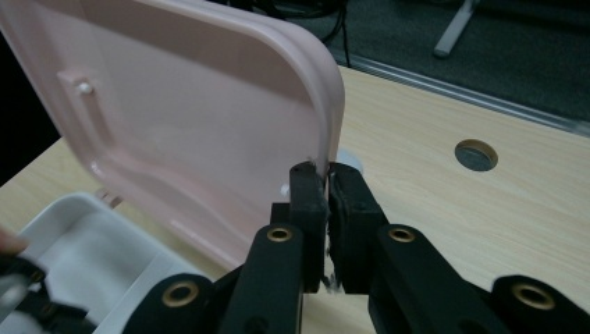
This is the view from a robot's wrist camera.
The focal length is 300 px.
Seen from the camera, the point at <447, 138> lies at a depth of 38.7 cm.
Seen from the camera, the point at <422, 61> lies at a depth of 138.0 cm.
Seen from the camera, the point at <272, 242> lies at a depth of 6.7 cm.
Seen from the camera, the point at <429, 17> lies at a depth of 156.1 cm.
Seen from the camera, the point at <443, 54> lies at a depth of 135.4 cm.
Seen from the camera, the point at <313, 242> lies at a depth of 7.7 cm.
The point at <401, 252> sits 6.5 cm from the camera.
